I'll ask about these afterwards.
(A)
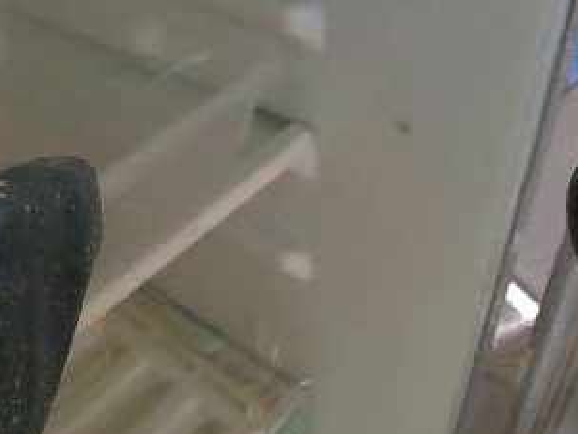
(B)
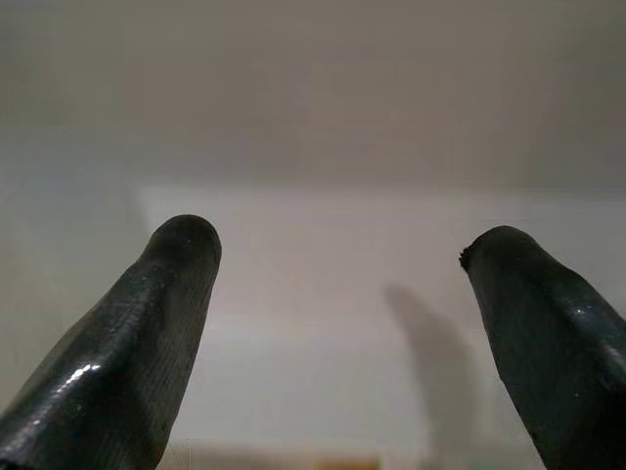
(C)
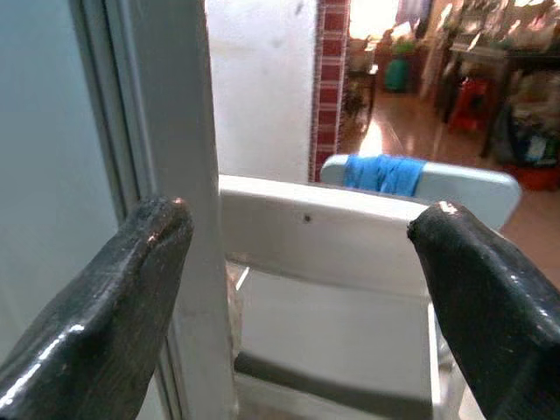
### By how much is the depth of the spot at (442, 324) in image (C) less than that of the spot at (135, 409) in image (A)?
30.9 cm.

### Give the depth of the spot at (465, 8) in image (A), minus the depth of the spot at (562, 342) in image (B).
17.7 cm.

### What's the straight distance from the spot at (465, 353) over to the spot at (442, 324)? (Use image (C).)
1.1 cm.

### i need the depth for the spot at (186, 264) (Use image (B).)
7.6 cm.

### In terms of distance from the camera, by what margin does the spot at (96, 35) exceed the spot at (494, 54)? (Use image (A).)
10.2 cm.

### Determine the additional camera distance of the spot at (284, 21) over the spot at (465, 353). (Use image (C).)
65.9 cm.

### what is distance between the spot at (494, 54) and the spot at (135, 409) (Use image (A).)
25.4 cm.

